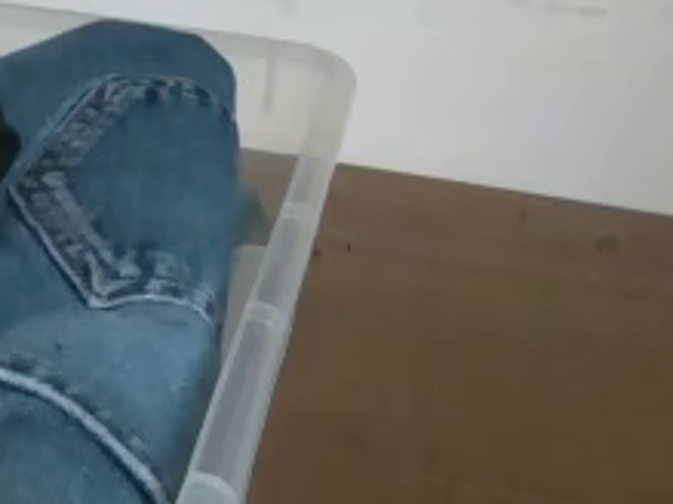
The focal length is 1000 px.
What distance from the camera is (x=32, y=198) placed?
0.259m

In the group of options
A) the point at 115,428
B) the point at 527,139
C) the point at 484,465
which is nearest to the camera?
the point at 115,428

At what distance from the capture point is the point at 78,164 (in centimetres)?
27.5

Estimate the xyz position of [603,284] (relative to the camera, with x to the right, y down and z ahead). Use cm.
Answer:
(13.3, 1.6, 54.6)

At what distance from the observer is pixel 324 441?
1.286ft

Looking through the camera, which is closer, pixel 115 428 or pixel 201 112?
pixel 115 428

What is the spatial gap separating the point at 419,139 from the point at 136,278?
1.350 ft

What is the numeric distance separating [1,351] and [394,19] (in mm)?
458

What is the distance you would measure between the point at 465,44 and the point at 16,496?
0.479 m

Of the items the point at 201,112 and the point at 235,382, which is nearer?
the point at 235,382

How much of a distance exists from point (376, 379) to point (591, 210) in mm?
247

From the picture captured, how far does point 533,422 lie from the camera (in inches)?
16.80

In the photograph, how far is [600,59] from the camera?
0.595 metres

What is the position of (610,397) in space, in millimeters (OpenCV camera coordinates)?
(113, 62, 453)

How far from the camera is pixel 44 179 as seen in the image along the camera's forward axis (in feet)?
0.876

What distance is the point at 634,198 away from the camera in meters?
0.632

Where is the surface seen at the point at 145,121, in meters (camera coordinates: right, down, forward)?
(-0.059, -0.040, 0.299)

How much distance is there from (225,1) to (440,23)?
12.5cm

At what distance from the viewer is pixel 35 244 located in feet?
0.791

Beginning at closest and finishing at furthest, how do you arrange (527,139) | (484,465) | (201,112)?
(201,112) → (484,465) → (527,139)

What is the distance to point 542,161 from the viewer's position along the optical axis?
2.052 ft

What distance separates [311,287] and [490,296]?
0.290 feet

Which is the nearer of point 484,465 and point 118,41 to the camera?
point 118,41
